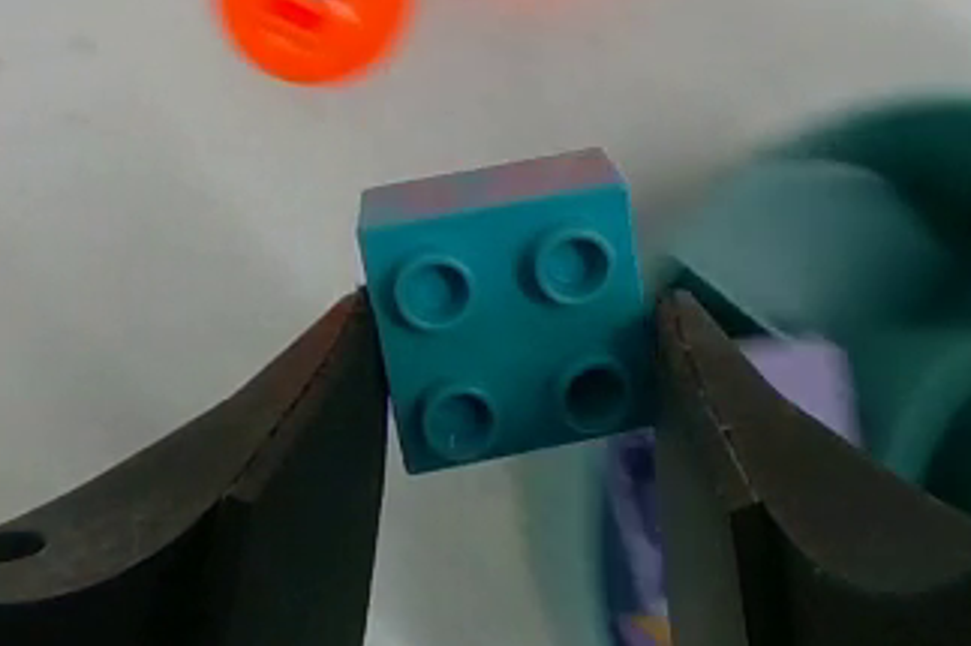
Query: Estimate the distance between the camera and the blue-teal brick. [cm]
Result: 13.3 centimeters
Query: What's the actual width across the blue-teal brick in cm?
Result: 3.0 centimeters
